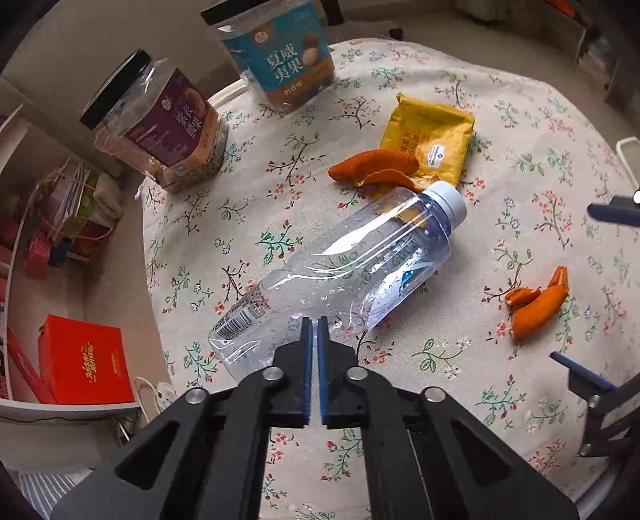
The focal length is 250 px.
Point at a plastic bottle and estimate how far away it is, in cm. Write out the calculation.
Pixel: (356, 271)
Opposite edges: (314, 241), (374, 325)
Size in the image = √((374 - 314)² + (325 - 241)²) = 103 px
Actual size ≈ 5.8 cm
Distance = focal length × actual size / size in the image = 250 × 5.8 / 103 = 14.1 cm
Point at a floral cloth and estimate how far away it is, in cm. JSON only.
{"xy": [219, 248], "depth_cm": 21.8}
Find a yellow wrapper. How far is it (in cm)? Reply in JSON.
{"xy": [430, 131], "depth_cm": 17.1}
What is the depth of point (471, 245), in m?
0.15
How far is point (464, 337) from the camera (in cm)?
13.9
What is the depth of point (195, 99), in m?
0.20
